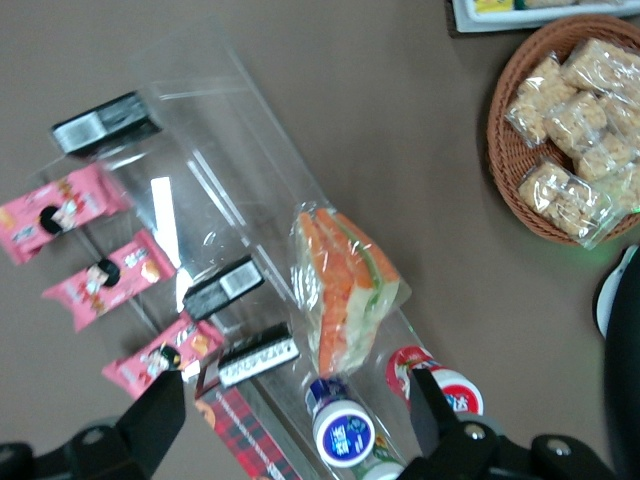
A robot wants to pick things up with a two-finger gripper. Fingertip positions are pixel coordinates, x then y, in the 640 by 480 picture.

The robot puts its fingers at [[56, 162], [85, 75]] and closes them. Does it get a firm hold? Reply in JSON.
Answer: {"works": false, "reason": "slips"}

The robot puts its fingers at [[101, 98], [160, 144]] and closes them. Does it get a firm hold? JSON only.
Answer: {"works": true}

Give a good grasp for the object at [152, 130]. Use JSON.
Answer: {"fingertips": [[74, 168], [135, 85]]}

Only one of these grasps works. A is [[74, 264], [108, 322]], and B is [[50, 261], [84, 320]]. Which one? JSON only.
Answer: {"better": "A", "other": "finger_hits_object"}

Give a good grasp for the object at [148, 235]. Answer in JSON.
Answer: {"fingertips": [[98, 251], [137, 303]]}

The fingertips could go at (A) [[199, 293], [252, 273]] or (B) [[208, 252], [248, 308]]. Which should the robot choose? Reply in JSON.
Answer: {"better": "B", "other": "too_narrow"}

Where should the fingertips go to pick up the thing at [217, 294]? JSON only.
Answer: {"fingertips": [[211, 259], [240, 306]]}

